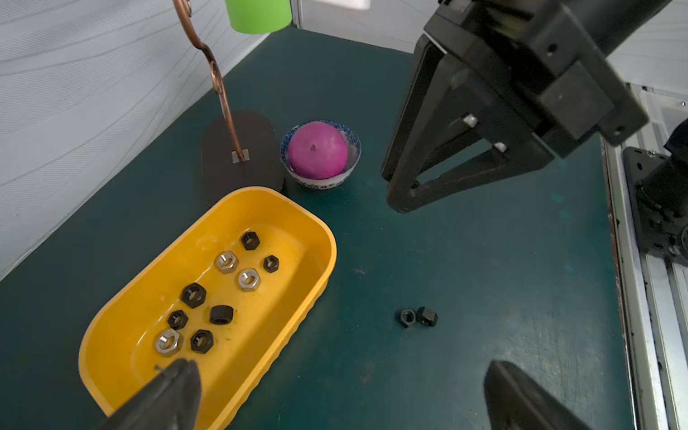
point x=286, y=389 further from lens than the small bowl at x=322, y=180
Answer in JSON.
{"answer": false}
Less than 96 cm between the lens and the pink ball at x=318, y=150? Answer in JSON.
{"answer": true}
Which is the more distant of point x=283, y=399 and point x=67, y=33? Answer in JSON.
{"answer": "point x=67, y=33"}
Which is further into the scene, the desktop at x=498, y=268 or point x=420, y=372? Answer in JSON.
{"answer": "desktop at x=498, y=268"}
What is the distance between the small bowl at x=322, y=180 and the pink ball at x=318, y=150, measured point to point? (Unit: cm) Roughly is fine. Answer in JSON.
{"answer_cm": 4}
How far away from the viewer does point x=17, y=131 sit? (Unit: cm) Roughly is fine. Answer in JSON.
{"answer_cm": 36}
Point x=459, y=387 — depth? (Unit: cm) Roughly is fine. Answer in JSON.
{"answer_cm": 32}
